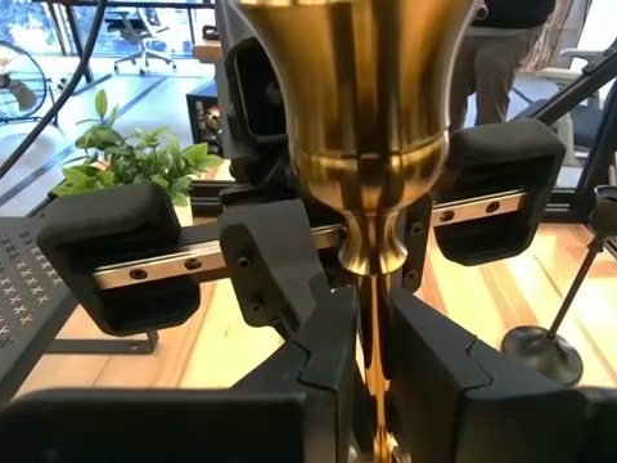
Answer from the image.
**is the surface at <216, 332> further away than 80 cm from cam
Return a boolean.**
False

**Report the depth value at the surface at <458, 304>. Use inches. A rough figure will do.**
17

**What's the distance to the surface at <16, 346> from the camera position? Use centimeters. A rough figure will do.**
22

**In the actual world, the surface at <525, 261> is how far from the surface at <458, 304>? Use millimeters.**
127

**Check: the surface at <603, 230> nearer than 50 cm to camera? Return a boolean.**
True

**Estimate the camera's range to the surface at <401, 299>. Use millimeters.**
93

